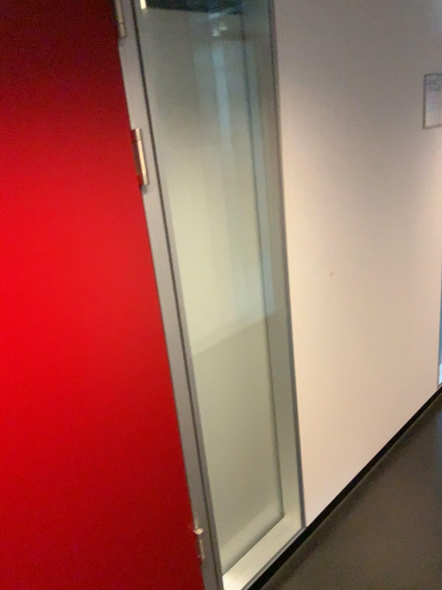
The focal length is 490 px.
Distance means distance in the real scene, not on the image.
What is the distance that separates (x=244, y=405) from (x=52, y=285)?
3.01ft

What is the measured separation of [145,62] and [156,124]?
0.13 m

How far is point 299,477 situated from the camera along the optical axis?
6.13ft

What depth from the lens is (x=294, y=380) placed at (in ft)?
5.65

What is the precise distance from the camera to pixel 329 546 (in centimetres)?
192

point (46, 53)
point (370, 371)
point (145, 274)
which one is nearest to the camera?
point (46, 53)

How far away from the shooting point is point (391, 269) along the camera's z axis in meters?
2.11

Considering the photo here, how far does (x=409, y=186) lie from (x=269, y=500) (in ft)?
4.63

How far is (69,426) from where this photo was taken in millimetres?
1093

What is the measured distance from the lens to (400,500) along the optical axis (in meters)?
2.09

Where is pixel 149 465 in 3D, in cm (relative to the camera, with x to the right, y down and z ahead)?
(-19, 47, 128)

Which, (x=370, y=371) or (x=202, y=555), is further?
(x=370, y=371)

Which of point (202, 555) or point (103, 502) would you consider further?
point (202, 555)

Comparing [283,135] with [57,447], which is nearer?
[57,447]

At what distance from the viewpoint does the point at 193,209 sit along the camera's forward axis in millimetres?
1389

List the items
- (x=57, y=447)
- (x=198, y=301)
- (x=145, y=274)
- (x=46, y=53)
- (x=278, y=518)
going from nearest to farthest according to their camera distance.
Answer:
(x=46, y=53), (x=57, y=447), (x=145, y=274), (x=198, y=301), (x=278, y=518)

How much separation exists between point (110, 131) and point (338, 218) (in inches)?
38.1

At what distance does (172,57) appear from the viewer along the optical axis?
4.00ft

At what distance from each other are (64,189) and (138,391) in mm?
524

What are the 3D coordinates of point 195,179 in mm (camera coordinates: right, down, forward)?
(-69, -307, 1376)

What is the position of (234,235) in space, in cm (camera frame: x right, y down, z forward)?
(5, -17, 153)

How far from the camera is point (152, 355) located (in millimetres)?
1236

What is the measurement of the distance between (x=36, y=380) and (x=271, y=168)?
36.1 inches
